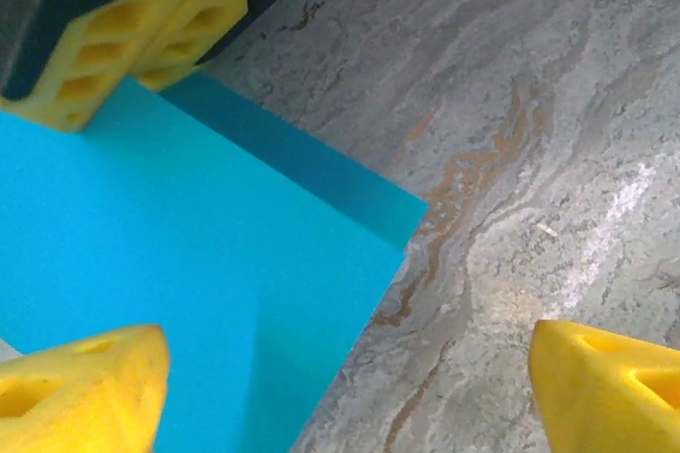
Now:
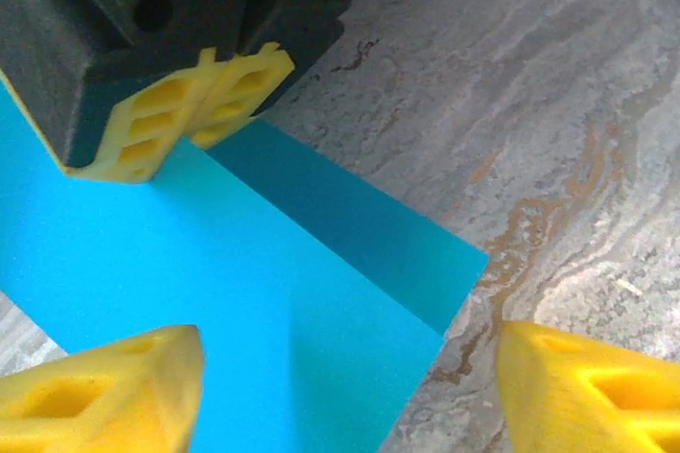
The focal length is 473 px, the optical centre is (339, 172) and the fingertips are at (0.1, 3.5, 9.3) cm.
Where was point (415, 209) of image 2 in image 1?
[360, 163]
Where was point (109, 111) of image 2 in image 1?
[63, 28]
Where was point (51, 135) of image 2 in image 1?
out of view
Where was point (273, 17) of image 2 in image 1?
out of view
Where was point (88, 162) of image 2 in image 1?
[25, 94]
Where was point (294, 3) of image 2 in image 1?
out of view
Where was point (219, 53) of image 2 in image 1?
out of view
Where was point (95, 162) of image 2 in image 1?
[32, 96]
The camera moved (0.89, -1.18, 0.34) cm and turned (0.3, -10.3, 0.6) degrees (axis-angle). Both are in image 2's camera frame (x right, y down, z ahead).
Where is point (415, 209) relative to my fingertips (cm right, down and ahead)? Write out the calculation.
Match in image 1: (360, 163)
Lens distortion: small
With the camera's turn undone = (360, 163) rotated by (-0.3, 10.3, -0.6) degrees = (447, 165)
Disparity in y = 165 - 209 = -44 px
Pixels from centre = 165 - 172 = -7 px
Depth = (focal length × move down - pixels from centre × move ahead) / disparity = (473 × (-1.18) - (-7) × 0.34) / (-44) = (-558.14 - (-2.38)) / (-44) = -555.76 / (-44) = 12.6 cm
Right of the camera = (x - centre x) × depth / focal length = (415 - 339) × 12.6 / 473 = 2.0 cm
Down from the camera = (y - centre y) × depth / focal length = (209 - 172) × 12.6 / 473 = 1.0 cm
Offset = (right, down, depth) - fingertips = (2.0, 1.0, 12.6) - (0.1, 3.5, 9.3) = (1.9, -2.5, 3.3) cm
Would closing now pinch that exact spot? no
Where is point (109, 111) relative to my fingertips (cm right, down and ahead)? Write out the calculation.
Match in image 1: (63, 28)
Lens distortion: small
With the camera's turn undone = (63, 28) rotated by (-0.3, 10.3, -0.6) degrees = (166, 45)
Disparity in y = 45 - 111 = -66 px
Pixels from centre = 45 - 172 = -127 px
Depth = (focal length × move down - pixels from centre × move ahead) / disparity = (473 × (-1.18) - (-127) × 0.34) / (-66) = (-558.14 - (-43.18)) / (-66) = -514.96 / (-66) = 7.8 cm
Right of the camera = (x - centre x) × depth / focal length = (109 - 339) × 7.8 / 473 = -3.8 cm
Down from the camera = (y - centre y) × depth / focal length = (111 - 172) × 7.8 / 473 = -1.0 cm
Offset = (right, down, depth) - fingertips = (-3.8, -1.0, 7.8) - (0.1, 3.5, 9.3) = (-3.9, -4.5, -1.5) cm
Would closing now pinch that exact spot? no
